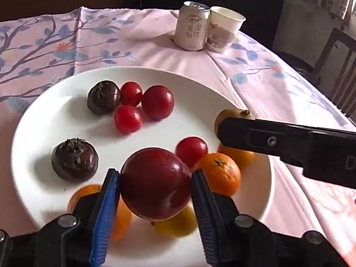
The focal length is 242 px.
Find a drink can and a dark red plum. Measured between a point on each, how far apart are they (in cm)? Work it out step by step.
Drink can: at (191, 25), depth ≈ 43.7 cm
Dark red plum: at (156, 183), depth ≈ 11.5 cm
Offset across the image ≈ 21.9 cm
Depth offset = 43.7 - 11.5 = 32.2 cm
Straight-line distance = sqrt(offset across the image^2 + depth offset^2) = sqrt(21.9^2 + 32.2^2) = 38.9 cm
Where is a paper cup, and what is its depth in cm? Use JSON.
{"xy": [224, 29], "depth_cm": 44.6}
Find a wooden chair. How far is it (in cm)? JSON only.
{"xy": [350, 82], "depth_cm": 68.4}
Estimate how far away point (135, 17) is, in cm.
55.7
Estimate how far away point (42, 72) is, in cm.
34.5
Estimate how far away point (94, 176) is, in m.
0.217
